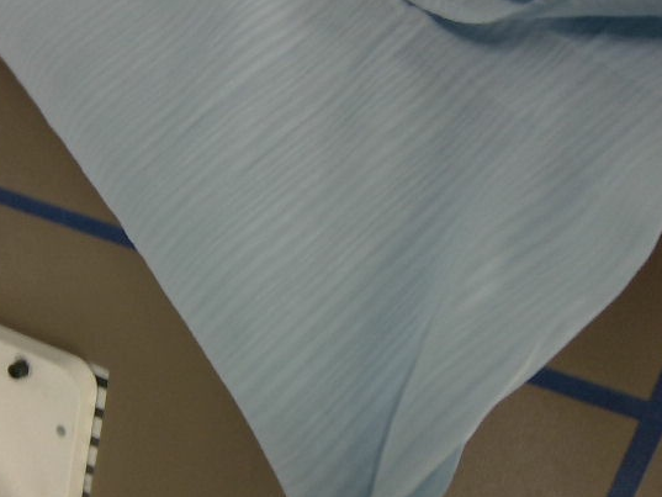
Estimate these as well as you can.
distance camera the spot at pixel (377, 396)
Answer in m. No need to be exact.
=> 0.21 metres
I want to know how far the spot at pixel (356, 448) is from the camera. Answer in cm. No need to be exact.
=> 20 centimetres
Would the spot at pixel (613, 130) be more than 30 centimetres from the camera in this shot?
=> no
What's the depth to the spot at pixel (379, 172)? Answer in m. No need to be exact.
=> 0.24 metres
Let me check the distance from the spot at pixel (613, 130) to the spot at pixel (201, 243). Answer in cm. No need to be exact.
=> 17 centimetres
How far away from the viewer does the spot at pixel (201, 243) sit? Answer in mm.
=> 248 millimetres
